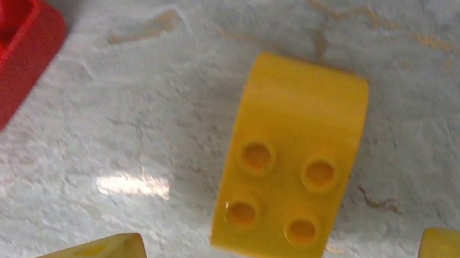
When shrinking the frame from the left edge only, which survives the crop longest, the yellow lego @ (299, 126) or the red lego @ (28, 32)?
The yellow lego.
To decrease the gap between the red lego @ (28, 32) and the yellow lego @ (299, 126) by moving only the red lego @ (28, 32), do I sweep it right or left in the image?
Right.
